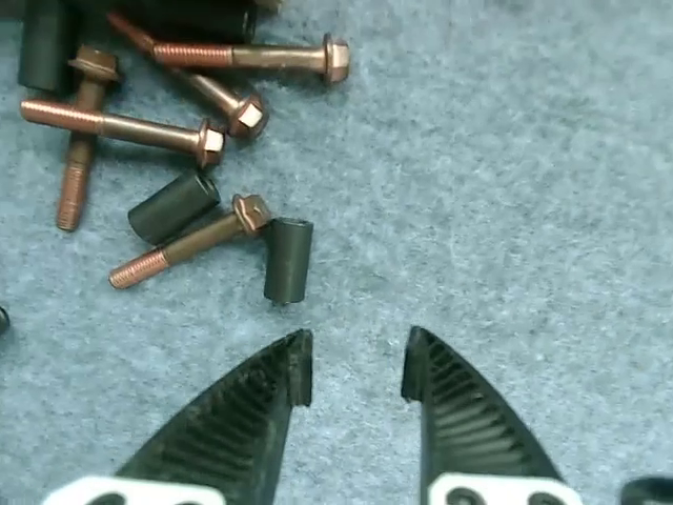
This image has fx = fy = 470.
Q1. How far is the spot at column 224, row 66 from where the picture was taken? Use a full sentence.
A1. The spot at column 224, row 66 lies at roughly 18.5 centimeters from the camera.

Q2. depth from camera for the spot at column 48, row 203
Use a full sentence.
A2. From where the picture was taken, the spot at column 48, row 203 is about 20.3 centimeters away.

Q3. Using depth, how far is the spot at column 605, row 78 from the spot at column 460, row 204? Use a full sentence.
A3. Between the spot at column 605, row 78 and the spot at column 460, row 204, the distance is 8.1 centimeters.

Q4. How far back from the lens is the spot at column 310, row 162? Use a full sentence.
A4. The distance between the lens and the spot at column 310, row 162 is 20.4 centimeters.

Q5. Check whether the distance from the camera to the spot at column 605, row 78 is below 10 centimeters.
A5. No.

